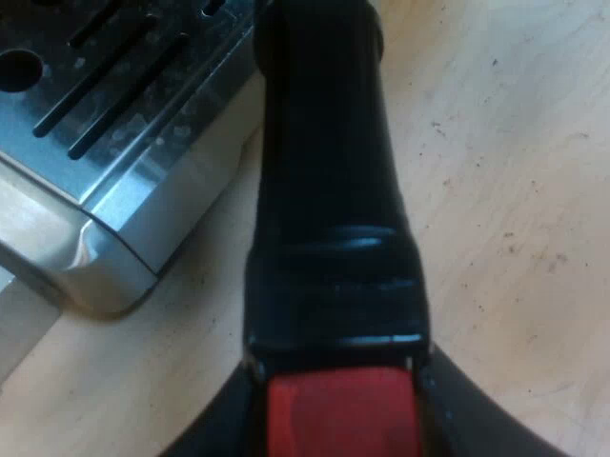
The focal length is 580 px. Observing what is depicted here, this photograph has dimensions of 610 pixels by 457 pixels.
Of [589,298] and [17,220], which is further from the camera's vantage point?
[589,298]

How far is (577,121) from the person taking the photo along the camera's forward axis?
298mm

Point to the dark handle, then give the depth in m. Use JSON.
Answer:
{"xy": [329, 171], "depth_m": 0.097}

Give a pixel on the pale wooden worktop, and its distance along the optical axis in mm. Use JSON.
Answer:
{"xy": [515, 190], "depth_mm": 280}

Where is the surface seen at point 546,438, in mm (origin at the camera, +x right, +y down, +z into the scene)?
(96, 80, 239)

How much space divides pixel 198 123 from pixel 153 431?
12.0 cm

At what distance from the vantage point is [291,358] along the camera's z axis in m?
0.09

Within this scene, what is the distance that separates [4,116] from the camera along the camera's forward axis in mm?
206

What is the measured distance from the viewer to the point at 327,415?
3.27 inches

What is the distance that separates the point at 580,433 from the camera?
0.792ft

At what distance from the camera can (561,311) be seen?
10.24 inches

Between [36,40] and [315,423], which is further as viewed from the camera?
[36,40]

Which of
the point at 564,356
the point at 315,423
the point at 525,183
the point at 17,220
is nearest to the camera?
the point at 315,423

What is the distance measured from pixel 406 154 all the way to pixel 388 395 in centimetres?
21.0

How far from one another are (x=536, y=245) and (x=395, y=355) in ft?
0.68

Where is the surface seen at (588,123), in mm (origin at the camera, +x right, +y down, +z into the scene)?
(141, -61, 298)

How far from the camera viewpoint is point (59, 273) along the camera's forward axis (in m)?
0.20

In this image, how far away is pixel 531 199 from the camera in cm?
27.9

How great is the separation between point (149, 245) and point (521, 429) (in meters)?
0.17
